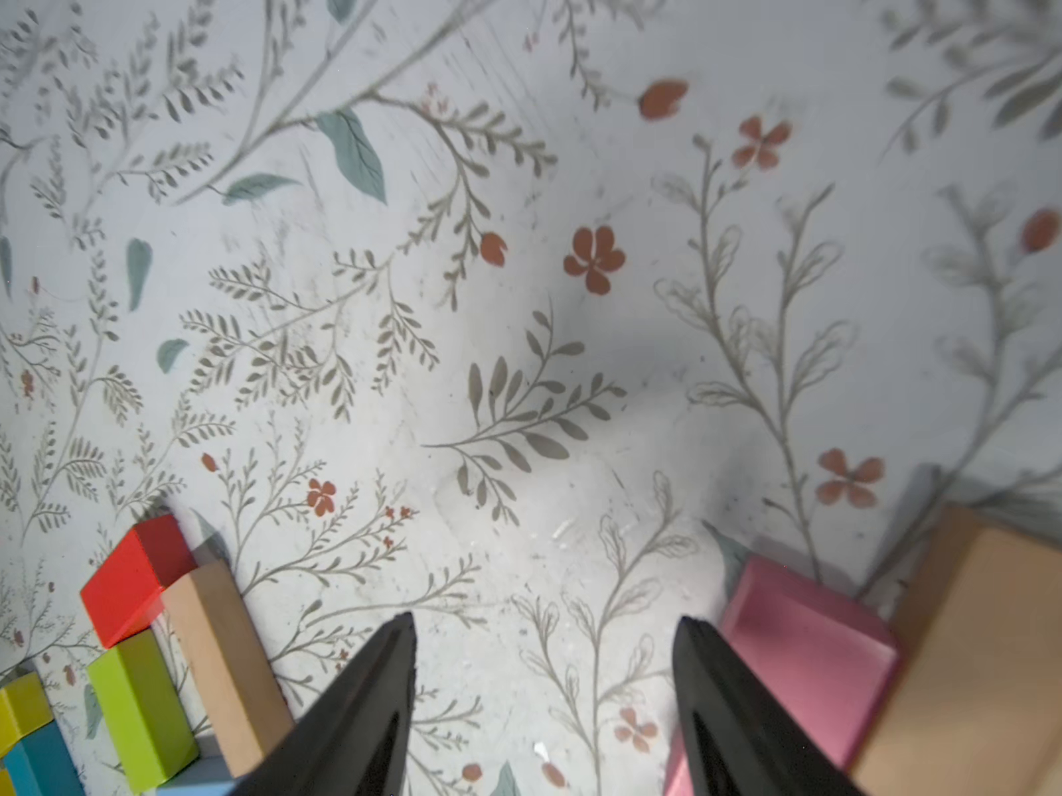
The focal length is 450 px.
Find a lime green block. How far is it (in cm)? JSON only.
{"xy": [147, 722], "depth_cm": 19.7}
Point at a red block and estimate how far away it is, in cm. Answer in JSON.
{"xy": [151, 559], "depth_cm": 18.6}
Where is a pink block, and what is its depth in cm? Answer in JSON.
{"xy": [815, 645], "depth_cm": 9.6}
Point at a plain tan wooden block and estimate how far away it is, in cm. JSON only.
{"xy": [244, 703], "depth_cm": 17.1}
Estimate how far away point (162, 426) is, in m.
0.199
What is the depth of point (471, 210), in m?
0.134
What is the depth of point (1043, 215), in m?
0.088
